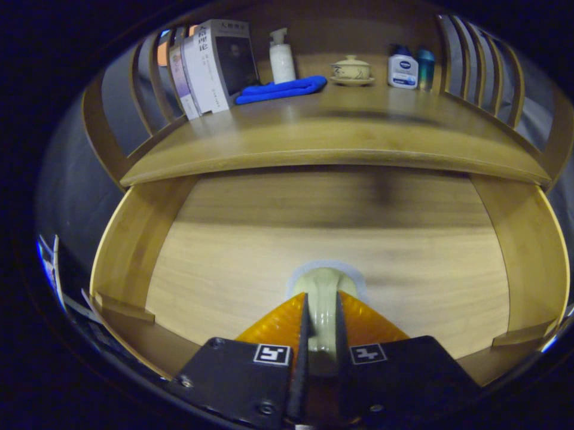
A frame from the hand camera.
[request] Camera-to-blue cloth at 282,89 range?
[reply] Approximately 0.238 m.
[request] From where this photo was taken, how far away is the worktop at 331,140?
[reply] Approximately 0.119 m.
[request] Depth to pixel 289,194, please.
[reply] Approximately 0.262 m.
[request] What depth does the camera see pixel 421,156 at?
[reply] Approximately 0.095 m.
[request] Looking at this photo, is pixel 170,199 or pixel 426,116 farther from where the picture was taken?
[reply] Pixel 170,199.
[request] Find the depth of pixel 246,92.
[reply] Approximately 0.251 m.
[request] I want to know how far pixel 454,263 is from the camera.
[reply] Approximately 0.143 m.
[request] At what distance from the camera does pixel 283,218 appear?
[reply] Approximately 0.238 m.
